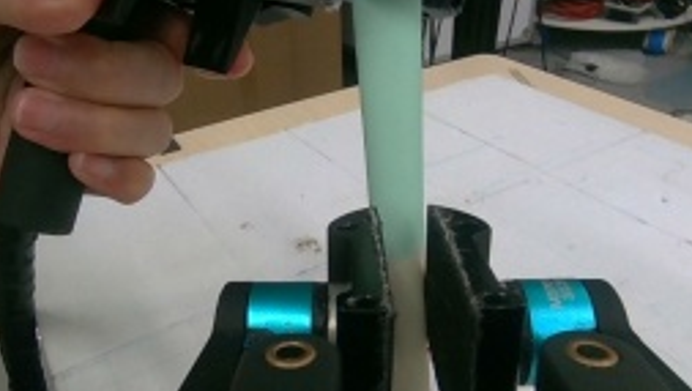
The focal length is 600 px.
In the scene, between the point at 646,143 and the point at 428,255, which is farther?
the point at 646,143

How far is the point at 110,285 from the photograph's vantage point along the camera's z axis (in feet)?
1.207

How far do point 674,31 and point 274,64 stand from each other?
1989mm

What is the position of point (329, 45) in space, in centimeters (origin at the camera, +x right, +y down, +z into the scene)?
(-5.8, -52.4, 212.4)

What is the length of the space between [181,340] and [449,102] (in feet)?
1.269

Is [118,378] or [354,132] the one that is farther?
[354,132]

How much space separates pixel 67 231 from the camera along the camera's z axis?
19.5cm

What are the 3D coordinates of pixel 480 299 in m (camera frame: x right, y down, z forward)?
(0.017, 0.013, 0.076)

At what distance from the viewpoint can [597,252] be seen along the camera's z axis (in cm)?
37.9

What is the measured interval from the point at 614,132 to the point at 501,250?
0.728 feet

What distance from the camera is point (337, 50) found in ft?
7.061

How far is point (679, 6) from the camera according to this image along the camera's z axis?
9.366ft

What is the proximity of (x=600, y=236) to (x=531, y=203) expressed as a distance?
5.7 cm

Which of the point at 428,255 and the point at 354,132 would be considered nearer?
the point at 428,255

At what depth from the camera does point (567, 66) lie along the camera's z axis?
101.39 inches

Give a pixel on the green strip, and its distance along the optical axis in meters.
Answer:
(392,116), 0.100 meters

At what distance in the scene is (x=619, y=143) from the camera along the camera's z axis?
1.690 feet

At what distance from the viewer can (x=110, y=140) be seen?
0.590 feet
